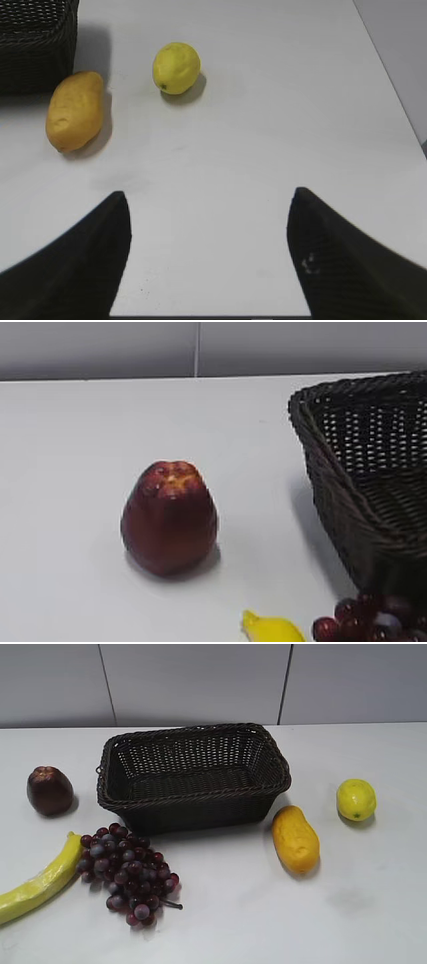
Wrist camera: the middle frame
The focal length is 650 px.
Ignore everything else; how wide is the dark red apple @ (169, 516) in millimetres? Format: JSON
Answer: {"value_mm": 73}
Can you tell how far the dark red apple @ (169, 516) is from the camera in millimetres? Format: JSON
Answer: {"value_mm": 458}
